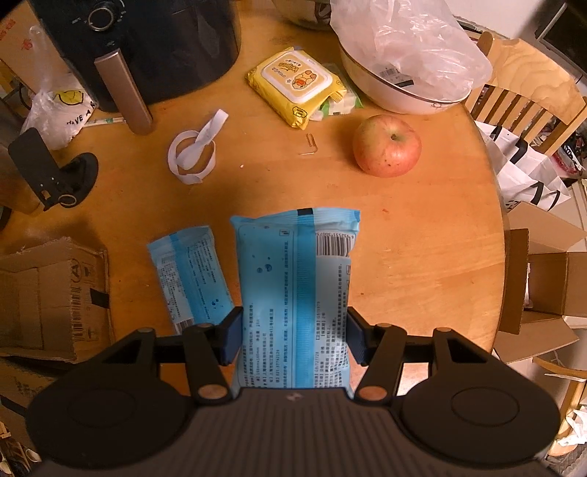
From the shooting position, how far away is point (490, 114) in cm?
41.0

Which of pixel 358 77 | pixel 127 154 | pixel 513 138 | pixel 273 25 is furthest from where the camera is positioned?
pixel 513 138

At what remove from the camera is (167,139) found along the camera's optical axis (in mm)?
324

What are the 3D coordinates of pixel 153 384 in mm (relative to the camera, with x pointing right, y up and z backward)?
(-34, -34, -55)

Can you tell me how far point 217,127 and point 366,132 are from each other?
173 mm

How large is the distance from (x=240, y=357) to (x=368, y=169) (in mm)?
241

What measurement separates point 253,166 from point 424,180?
0.721ft

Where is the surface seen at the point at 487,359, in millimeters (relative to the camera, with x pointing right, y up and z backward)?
(59, -34, -61)

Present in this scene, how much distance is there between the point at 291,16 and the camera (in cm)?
35.2

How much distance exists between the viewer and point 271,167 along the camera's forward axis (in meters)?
0.316

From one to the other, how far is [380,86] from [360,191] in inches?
5.18

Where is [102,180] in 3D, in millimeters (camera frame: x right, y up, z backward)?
(-267, 94, -310)

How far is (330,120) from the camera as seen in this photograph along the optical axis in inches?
13.10

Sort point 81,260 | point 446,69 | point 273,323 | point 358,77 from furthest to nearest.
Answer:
point 358,77 > point 81,260 > point 446,69 > point 273,323

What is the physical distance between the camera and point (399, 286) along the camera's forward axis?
0.290 meters

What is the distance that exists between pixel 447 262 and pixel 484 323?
10.3 cm

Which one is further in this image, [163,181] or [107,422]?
[163,181]

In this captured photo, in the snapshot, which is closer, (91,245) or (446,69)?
(446,69)

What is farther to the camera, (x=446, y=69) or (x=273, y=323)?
(x=446, y=69)

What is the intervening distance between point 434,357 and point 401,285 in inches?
9.26

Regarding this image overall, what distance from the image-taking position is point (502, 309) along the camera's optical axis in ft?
1.023

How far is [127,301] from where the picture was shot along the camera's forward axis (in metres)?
0.278

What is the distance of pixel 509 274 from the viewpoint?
314 millimetres
